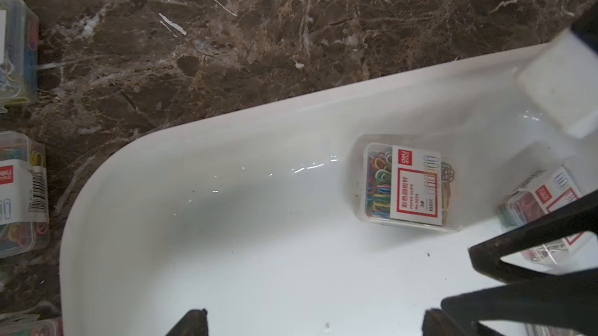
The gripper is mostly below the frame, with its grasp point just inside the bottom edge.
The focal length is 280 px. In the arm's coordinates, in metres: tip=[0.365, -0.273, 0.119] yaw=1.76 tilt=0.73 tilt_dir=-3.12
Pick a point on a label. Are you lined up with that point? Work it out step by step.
Label: at (9, 199)
Spot straight below the gripper: (292, 283)
Gap right in the picture ≈ -0.165 m
Gap up in the picture ≈ 0.050 m
Picture right, in the arm's axes = (cos(yaw), sin(yaw)) = (cos(1.76), sin(1.76)) = (-0.188, 0.982)
Picture up, in the arm's axes = (-sin(yaw), cos(yaw)) = (-0.982, -0.188)
Move = gap right × picture right + gap up × picture up = -0.165 × (-0.188, 0.982) + 0.050 × (-0.982, -0.188) = (-0.018, -0.171) m
Target = tip + move = (0.365, -0.273) + (-0.018, -0.171) = (0.347, -0.444) m
Distance to move = √((-0.018)² + (-0.171)²) = 0.172 m
Lined up (within 0.02 m)? 0.172 ≥ 0.02, so no
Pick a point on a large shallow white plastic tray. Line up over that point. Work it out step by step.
Large shallow white plastic tray: at (213, 220)
Spot straight below the gripper: (292, 283)
Gap right in the picture ≈ -0.054 m
Gap up in the picture ≈ 0.040 m
Picture right, in the arm's axes = (cos(yaw), sin(yaw)) = (cos(1.76), sin(1.76)) = (-0.188, 0.982)
Picture up, in the arm's axes = (-sin(yaw), cos(yaw)) = (-0.982, -0.188)
Move = gap right × picture right + gap up × picture up = -0.054 × (-0.188, 0.982) + 0.040 × (-0.982, -0.188) = (-0.029, -0.061) m
Target = tip + move = (0.365, -0.273) + (-0.029, -0.061) = (0.336, -0.334) m
Distance to move = √((-0.029)² + (-0.061)²) = 0.068 m
Lined up before the move (within 0.02 m)? 0.068 ≥ 0.02, so no
